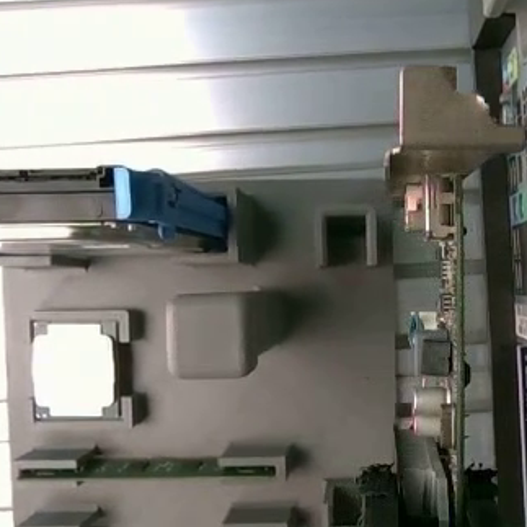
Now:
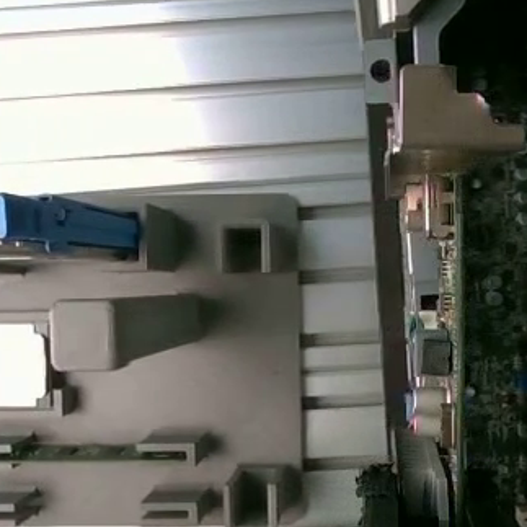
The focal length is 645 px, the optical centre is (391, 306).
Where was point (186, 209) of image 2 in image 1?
[270, 195]
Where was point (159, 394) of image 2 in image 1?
[237, 401]
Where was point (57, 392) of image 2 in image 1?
[127, 400]
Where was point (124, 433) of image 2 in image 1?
[199, 445]
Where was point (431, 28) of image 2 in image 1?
out of view
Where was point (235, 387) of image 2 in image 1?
[323, 393]
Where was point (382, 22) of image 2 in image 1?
out of view
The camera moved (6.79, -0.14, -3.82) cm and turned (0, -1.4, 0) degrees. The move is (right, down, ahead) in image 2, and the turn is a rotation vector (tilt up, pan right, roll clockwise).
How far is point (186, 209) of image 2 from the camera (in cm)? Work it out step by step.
In image 1: (270, 195)
Lens distortion: small
With the camera's turn undone = (270, 195) rotated by (0, 1.4, 0) degrees = (286, 195)
Parallax in x = 286 - 186 = 100 px
Pixels from centre = 286 - 391 = -105 px
Depth = (focal length × move right - pixels from centre × move ahead) / parallax = (645 × 6.79 - (-105) × (-3.82)) / 100 = (4379.55 - 401.1) / 100 = 3978.45 / 100 = 39.8 cm
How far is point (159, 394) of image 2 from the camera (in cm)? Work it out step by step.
In image 1: (237, 401)
Lens distortion: small
With the camera's turn undone = (237, 401) rotated by (0, 1.4, 0) degrees = (254, 400)
Parallax in x = 254 - 159 = 95 px
Pixels from centre = 254 - 391 = -137 px
Depth = (focal length × move right - pixels from centre × move ahead) / parallax = (645 × 6.79 - (-137) × (-3.82)) / 95 = (4379.55 - 523.34) / 95 = 3856.21 / 95 = 40.6 cm
